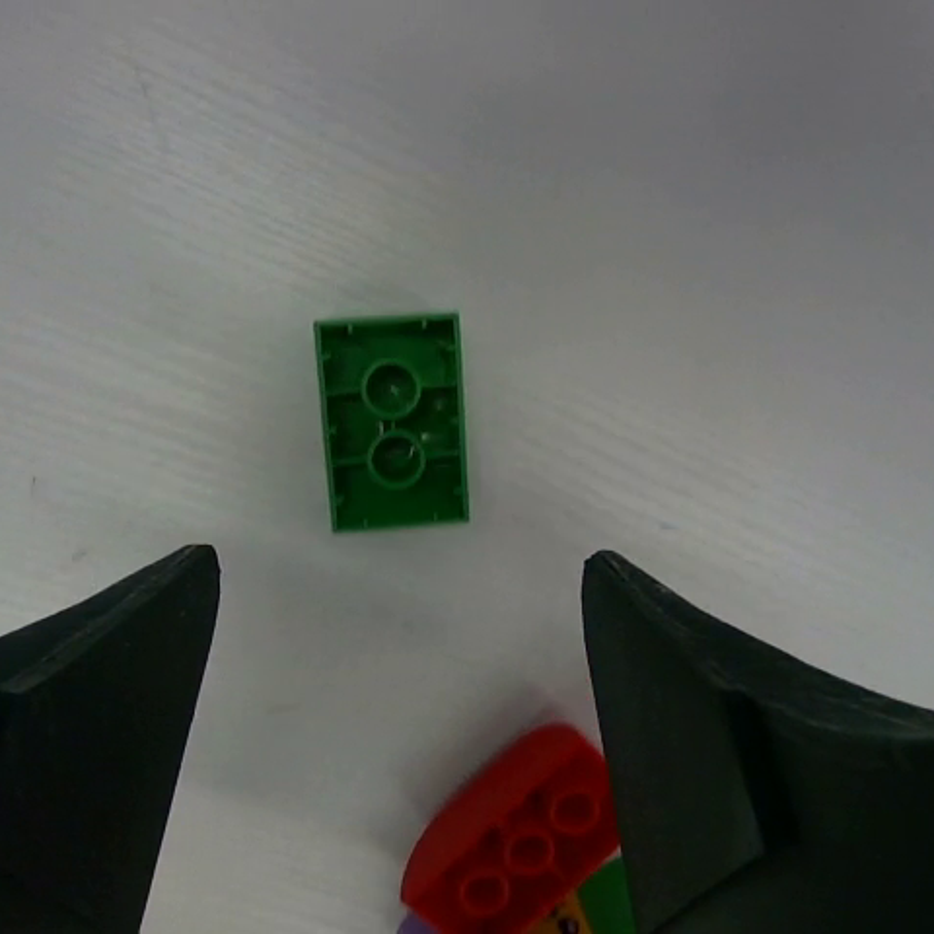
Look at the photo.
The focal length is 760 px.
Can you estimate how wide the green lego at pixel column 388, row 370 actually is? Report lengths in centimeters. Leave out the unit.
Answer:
3.1
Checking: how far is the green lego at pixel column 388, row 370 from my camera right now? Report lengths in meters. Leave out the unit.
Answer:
0.164
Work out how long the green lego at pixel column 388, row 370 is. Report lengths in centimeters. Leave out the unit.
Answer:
4.6
